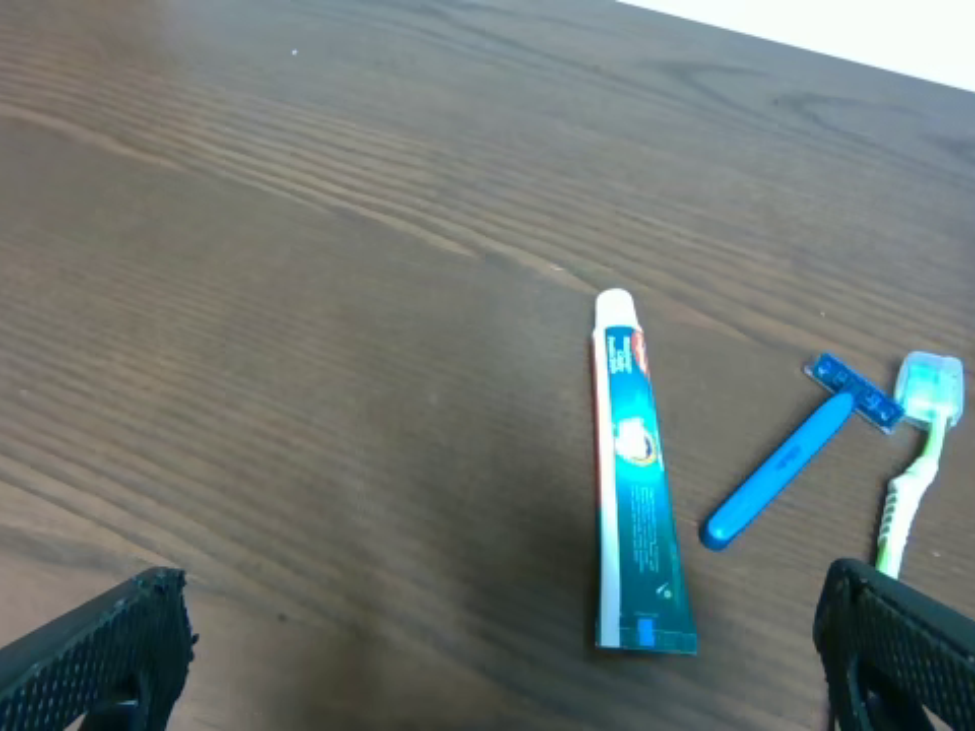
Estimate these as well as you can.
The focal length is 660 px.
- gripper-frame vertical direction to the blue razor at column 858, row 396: down
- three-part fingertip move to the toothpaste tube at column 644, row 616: 50 millimetres right, 91 millimetres down and 82 millimetres forward
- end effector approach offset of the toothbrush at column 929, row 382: 179 millimetres
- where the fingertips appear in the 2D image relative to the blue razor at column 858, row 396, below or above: below
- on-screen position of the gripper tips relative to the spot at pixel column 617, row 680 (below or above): above
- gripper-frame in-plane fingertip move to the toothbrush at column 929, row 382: 189 millimetres right and 57 millimetres down
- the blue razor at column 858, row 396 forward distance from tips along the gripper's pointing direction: 174 millimetres
